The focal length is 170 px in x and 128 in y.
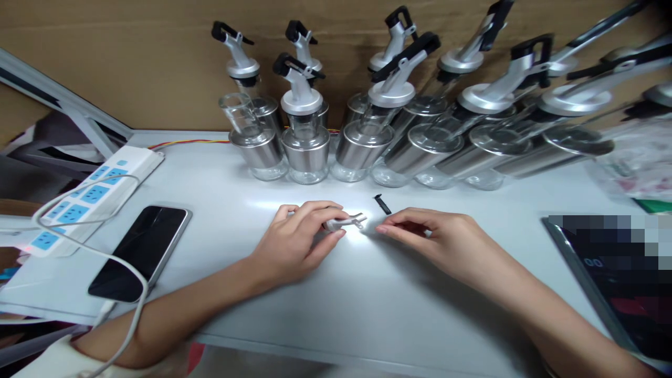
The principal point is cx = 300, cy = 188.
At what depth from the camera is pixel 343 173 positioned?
0.869ft

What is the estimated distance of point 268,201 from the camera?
259 mm

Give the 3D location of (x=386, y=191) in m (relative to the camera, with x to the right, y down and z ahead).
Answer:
(0.131, 0.007, 0.251)

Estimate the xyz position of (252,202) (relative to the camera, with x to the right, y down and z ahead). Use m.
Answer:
(-0.075, 0.030, 0.261)

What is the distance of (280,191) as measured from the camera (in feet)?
0.869

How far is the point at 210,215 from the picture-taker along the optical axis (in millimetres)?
256

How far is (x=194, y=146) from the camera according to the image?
318 mm

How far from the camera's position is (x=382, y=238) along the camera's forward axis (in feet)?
0.717

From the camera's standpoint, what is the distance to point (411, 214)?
17.4cm

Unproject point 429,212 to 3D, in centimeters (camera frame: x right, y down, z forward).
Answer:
(13.1, 3.3, 16.7)

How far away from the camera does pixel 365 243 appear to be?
0.219 metres

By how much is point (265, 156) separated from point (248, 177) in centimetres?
8.0

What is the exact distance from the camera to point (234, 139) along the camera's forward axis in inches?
7.54

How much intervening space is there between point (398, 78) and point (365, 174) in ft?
0.546

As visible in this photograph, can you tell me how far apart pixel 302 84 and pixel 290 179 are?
172 millimetres
